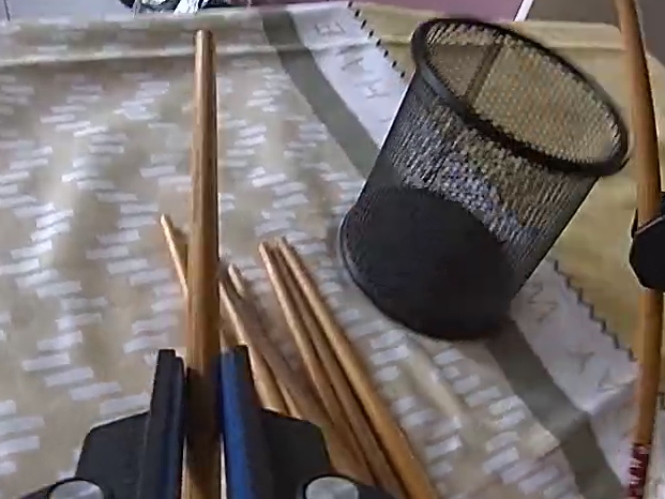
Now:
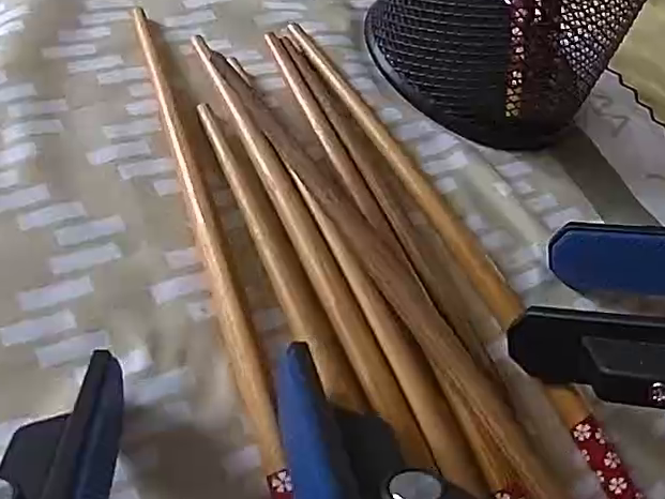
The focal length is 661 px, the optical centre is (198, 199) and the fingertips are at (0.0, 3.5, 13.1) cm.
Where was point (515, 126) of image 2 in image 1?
[454, 320]
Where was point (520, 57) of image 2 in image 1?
[463, 264]
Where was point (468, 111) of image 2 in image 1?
[416, 308]
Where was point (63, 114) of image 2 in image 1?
[103, 309]
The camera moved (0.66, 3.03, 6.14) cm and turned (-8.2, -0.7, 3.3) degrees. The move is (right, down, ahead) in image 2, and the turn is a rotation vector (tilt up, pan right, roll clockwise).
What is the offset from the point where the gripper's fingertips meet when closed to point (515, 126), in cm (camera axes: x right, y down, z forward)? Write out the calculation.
Same point in image 1: (454, 320)
Lens distortion: too large to triangulate
Depth: about 18.6 cm
Right of the camera: about 9.8 cm
Down from the camera: about -2.2 cm
From the fingertips = (right, down, depth) - fingertips = (9.8, -2.2, 18.6) - (0.0, 3.5, 13.1) = (9.8, -5.7, 5.5) cm
Between the fingers? no
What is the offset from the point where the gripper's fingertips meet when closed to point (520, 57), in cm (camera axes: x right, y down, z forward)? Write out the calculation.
Same point in image 1: (463, 264)
Lens distortion: too large to triangulate
Depth: about 16.8 cm
Right of the camera: about 9.1 cm
Down from the camera: about -4.0 cm
From the fingertips = (right, down, depth) - fingertips = (9.1, -4.0, 16.8) - (0.0, 3.5, 13.1) = (9.1, -7.5, 3.7) cm
Between the fingers? no
